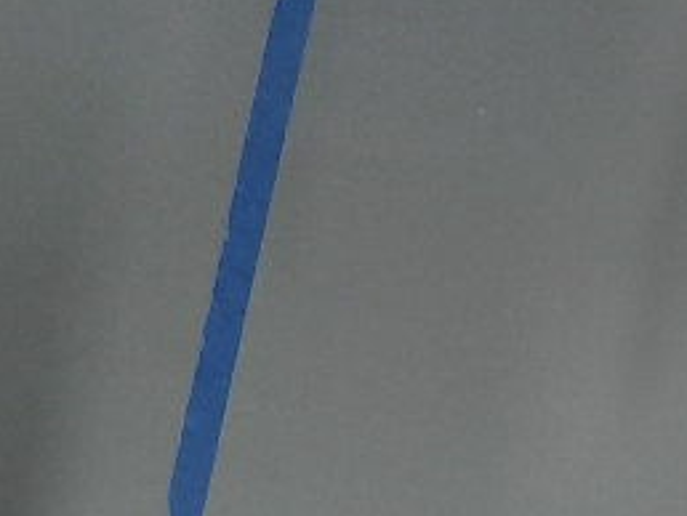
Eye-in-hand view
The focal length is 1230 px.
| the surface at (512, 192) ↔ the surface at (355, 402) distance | 7 cm |
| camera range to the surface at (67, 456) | 32 cm |
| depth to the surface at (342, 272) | 33 cm |
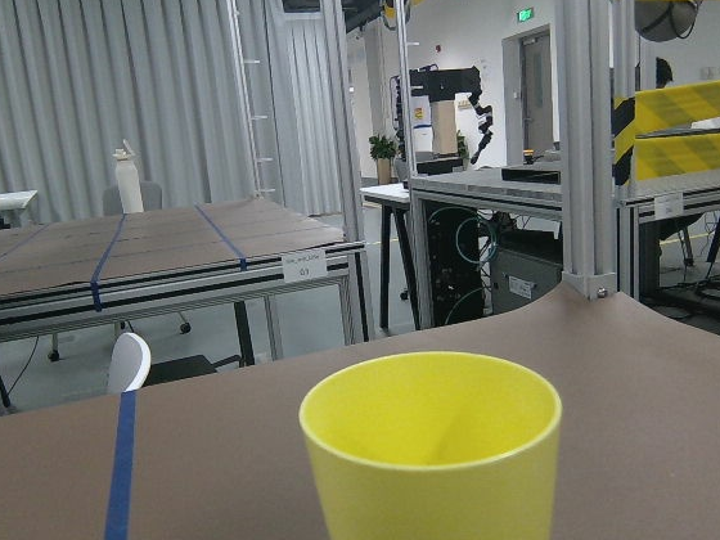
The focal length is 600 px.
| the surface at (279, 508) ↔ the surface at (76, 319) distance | 81 cm |
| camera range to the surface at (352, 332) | 115 cm |
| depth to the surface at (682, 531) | 24 cm |
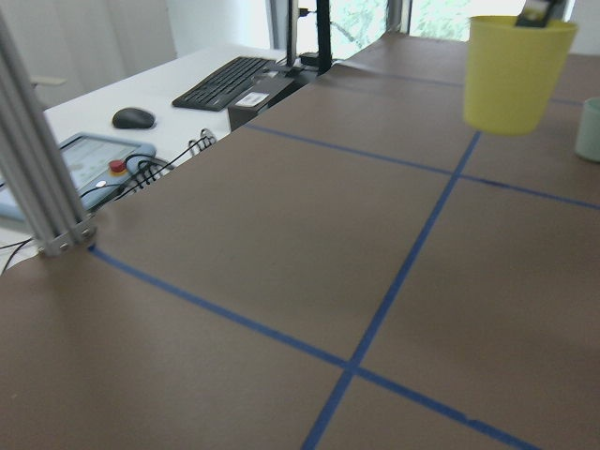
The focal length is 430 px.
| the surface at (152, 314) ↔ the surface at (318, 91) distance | 66 cm |
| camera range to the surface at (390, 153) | 72 cm |
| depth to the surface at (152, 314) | 45 cm |
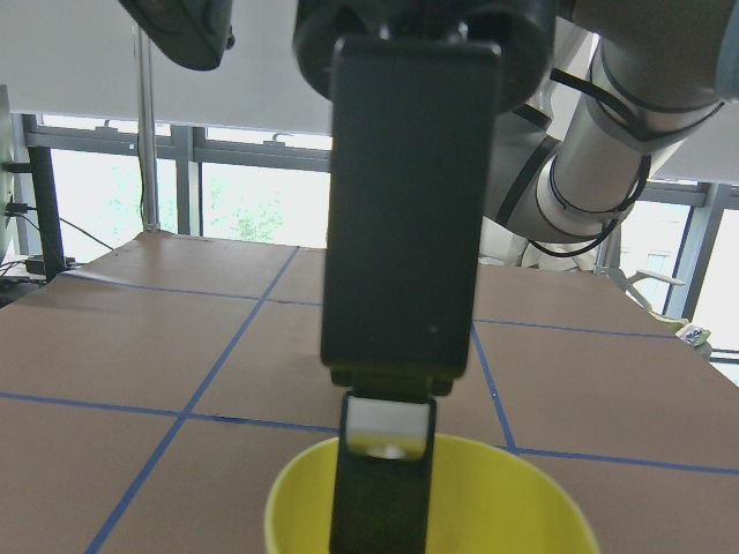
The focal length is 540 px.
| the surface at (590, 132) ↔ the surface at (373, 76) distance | 33 cm |
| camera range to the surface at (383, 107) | 10 cm |
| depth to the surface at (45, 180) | 112 cm |
